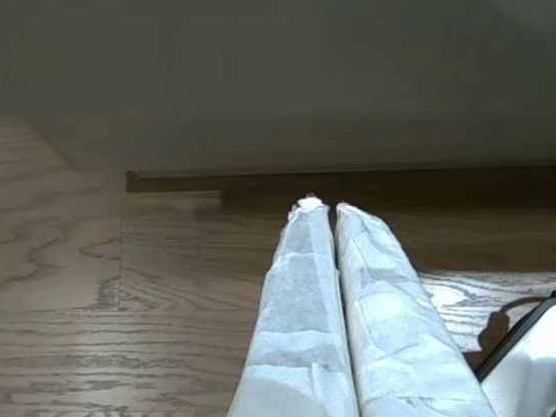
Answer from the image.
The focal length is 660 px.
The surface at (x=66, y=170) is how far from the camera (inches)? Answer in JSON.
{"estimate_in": 36.8}

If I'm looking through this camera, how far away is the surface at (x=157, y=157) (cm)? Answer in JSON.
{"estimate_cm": 84.1}

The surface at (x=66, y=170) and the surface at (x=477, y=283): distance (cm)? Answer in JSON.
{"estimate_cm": 58.3}

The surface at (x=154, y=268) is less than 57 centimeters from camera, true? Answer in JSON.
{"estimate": false}

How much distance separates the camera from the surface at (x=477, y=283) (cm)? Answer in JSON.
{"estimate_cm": 86.4}

